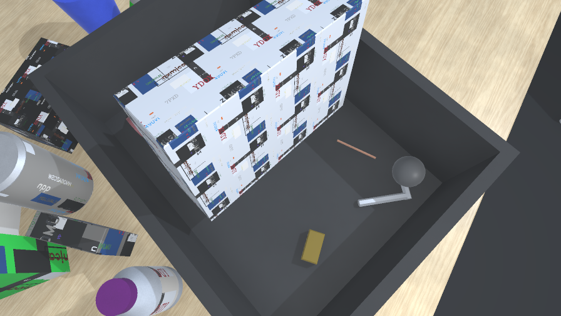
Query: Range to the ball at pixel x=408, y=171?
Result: 14.5 in
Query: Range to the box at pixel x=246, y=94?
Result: 8.9 in
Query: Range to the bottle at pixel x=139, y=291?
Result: 11.3 in
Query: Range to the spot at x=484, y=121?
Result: 17.2 in
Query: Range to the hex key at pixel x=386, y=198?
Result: 15.6 in
